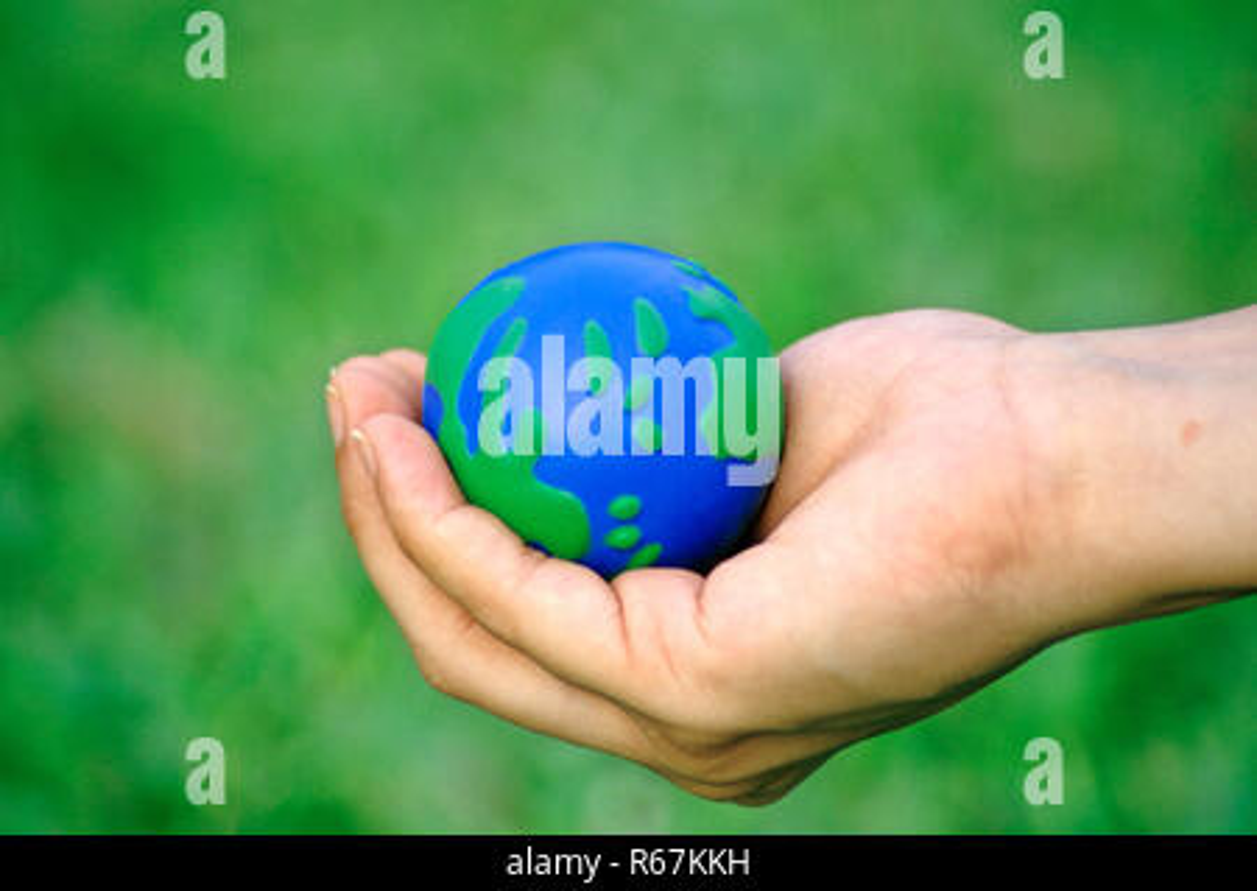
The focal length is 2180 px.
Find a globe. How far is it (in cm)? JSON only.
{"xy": [607, 406], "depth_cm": 37.0}
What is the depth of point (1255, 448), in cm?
34.5
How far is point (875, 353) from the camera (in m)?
0.404
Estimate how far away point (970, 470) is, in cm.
35.5
